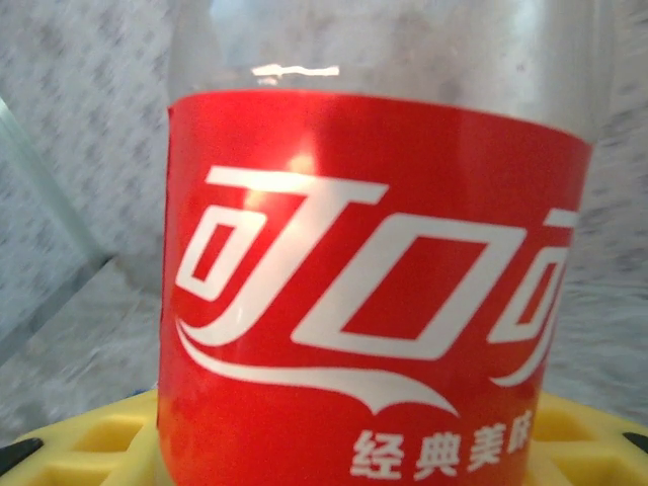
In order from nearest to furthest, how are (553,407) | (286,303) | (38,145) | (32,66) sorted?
(286,303) → (553,407) → (32,66) → (38,145)

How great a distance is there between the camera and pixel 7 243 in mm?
733

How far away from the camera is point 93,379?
1.991 feet

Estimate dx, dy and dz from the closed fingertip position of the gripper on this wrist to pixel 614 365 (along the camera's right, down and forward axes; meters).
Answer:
(0.344, 0.110, 0.374)

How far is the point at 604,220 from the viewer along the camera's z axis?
520 millimetres

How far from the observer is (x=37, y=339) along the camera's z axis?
705 mm

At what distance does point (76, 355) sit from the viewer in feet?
2.15

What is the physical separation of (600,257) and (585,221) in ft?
0.23

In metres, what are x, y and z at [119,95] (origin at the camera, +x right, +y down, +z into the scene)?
(-0.324, -0.233, 0.618)

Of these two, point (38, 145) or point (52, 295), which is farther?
point (52, 295)

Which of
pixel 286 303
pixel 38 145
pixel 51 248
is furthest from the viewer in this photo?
pixel 51 248

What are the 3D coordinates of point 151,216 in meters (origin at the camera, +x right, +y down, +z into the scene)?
(-0.344, -0.054, 0.778)

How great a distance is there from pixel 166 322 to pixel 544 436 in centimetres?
6.9

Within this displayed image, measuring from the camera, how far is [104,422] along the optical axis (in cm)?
6.9

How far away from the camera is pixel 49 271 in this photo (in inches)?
31.89

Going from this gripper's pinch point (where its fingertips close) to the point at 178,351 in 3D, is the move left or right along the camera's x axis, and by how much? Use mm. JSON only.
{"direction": "left", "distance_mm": 23}

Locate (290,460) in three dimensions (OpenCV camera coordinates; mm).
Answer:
(-5, 28, 50)

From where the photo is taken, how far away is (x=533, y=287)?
0.175ft

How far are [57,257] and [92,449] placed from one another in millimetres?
924

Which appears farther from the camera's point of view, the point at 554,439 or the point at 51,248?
the point at 51,248

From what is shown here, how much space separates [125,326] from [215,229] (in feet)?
2.40

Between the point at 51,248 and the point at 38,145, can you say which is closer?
the point at 38,145

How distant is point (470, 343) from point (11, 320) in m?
0.94

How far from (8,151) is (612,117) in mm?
948

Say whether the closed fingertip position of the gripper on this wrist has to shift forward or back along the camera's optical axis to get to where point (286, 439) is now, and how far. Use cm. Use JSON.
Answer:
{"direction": "back", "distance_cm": 4.3}

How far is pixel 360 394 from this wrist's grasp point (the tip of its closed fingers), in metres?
0.05

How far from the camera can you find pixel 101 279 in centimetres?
81.5
